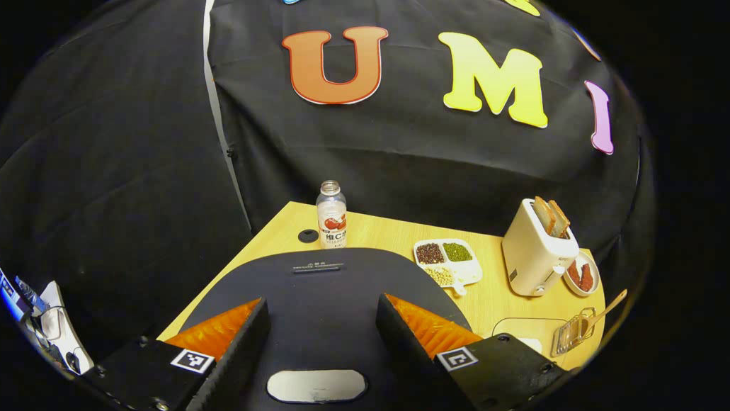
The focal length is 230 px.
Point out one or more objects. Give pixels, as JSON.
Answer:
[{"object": "rice cooker", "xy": [330, 295]}]

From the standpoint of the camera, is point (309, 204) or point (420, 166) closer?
point (420, 166)

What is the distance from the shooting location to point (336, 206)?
1.330 ft

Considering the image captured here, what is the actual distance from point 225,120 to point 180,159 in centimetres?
22.1

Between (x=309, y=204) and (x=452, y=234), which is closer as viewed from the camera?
(x=452, y=234)

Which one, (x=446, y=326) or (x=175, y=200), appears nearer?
(x=446, y=326)

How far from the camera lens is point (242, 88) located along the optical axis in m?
0.552

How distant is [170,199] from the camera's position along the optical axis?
0.548 meters

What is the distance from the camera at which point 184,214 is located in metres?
0.610

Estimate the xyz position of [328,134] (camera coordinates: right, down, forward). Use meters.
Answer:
(-0.095, -0.221, 0.584)

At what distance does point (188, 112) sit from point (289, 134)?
1.235ft

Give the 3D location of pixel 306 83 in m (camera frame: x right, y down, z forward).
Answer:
(-0.150, -0.392, 0.538)

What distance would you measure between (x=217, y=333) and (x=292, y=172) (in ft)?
2.131

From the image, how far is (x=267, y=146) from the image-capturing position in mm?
668

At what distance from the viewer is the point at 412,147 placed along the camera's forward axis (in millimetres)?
558

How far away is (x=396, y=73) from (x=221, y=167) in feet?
2.288

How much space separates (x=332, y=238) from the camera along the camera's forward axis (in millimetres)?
448

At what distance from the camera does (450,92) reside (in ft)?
1.573
